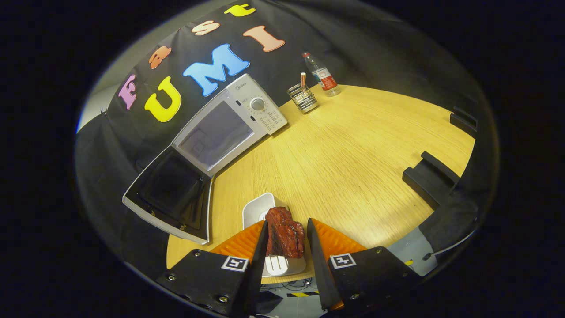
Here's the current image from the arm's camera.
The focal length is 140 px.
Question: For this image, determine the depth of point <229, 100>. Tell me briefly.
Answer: It's roughly 15.0 inches from the lens.

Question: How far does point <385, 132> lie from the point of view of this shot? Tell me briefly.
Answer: Roughly 9.8 inches from the viewpoint.

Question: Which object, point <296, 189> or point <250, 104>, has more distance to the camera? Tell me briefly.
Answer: Point <250, 104>, I'd say.

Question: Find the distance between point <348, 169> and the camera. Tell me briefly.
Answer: The camera is 9.9 inches from point <348, 169>.

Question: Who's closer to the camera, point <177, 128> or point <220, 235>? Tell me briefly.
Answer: Closer: point <220, 235>

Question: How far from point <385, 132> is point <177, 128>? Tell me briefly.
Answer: It's about 42.1 inches.

